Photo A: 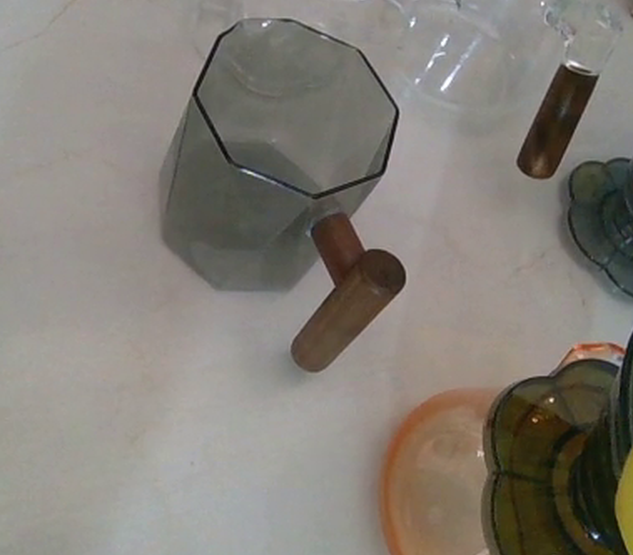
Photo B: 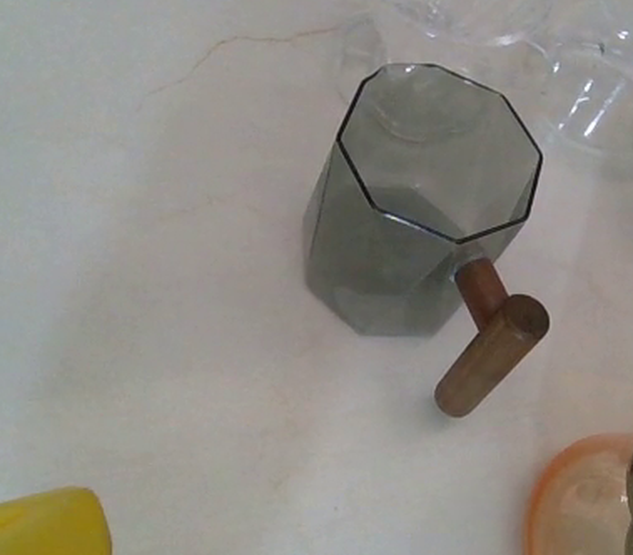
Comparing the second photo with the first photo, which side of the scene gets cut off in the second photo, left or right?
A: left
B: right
B: right

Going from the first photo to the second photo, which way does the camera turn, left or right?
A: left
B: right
A: left

